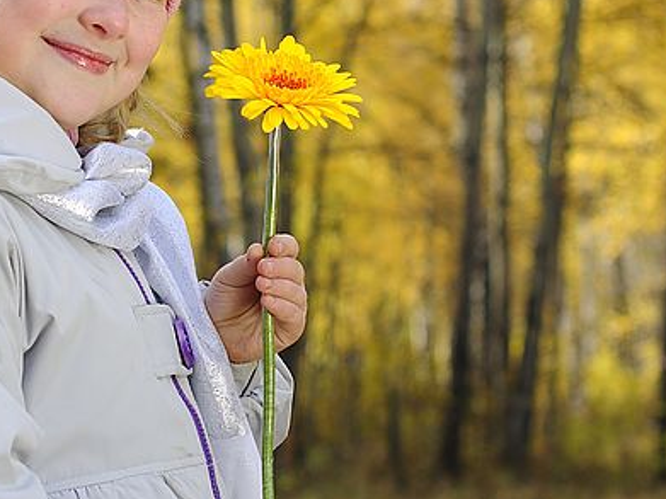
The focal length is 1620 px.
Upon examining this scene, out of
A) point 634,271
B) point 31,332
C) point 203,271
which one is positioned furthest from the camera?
point 634,271

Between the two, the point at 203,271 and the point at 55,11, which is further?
the point at 203,271

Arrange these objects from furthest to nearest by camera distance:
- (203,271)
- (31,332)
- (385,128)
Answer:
1. (385,128)
2. (203,271)
3. (31,332)

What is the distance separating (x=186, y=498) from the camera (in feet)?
5.02

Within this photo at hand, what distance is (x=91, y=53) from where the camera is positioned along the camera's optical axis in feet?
5.24

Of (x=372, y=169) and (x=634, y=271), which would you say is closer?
(x=372, y=169)

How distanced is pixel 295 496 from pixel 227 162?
763 centimetres

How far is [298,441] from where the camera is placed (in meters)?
10.6

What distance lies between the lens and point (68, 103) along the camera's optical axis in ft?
5.20

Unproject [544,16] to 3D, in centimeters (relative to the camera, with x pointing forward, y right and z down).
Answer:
(1579, 205, -227)

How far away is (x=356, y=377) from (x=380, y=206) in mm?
7081

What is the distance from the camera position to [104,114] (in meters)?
1.76

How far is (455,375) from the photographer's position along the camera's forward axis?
10.8 meters

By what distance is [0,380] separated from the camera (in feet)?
4.47

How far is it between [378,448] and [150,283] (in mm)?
9384

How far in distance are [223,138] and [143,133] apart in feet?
48.2

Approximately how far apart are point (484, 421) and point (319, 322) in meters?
1.49

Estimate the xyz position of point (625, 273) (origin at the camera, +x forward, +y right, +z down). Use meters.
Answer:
(31.70, 5.72, 0.47)

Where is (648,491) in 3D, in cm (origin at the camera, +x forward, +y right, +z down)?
(1125, 218, 167)

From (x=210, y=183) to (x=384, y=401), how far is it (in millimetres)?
2930

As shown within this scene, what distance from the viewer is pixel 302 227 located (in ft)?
46.9

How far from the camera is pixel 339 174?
1987cm
